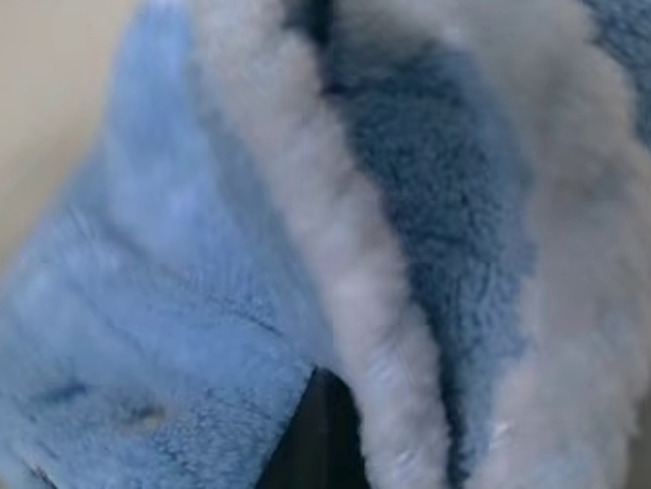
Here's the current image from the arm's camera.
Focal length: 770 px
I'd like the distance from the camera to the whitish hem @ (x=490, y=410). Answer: Roughly 5.9 cm.
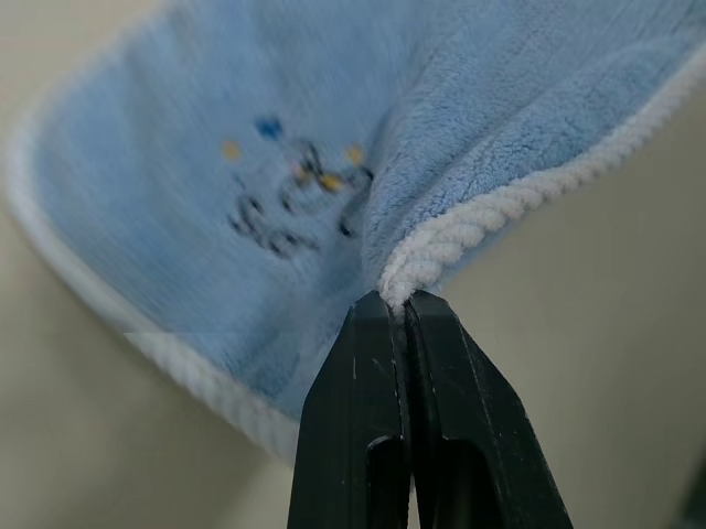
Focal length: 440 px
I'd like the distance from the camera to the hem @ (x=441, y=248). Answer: Roughly 9.5 cm.
